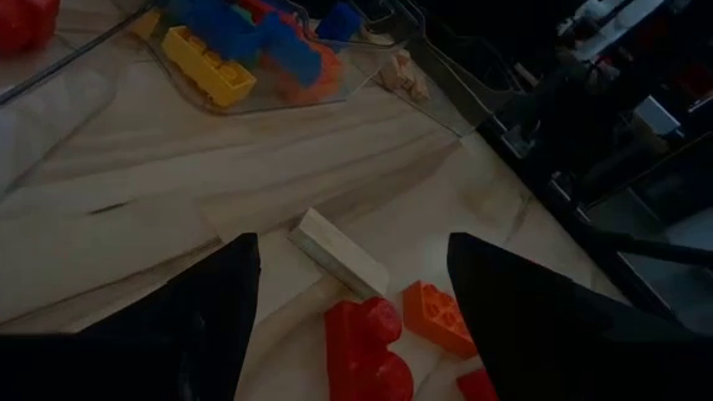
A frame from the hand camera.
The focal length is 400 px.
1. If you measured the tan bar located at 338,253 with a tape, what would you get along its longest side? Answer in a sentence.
At its longest, the tan bar located at 338,253 measures roughly 0.080 m.
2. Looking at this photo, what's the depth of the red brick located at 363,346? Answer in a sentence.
The camera sees the red brick located at 363,346 at a depth of 0.228 m.
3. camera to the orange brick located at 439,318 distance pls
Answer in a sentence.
The z-distance from the camera to the orange brick located at 439,318 is 0.294 m.
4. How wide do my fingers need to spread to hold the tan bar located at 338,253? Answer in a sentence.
To grasp the tan bar located at 338,253, the gripper must open about 0.028 m.
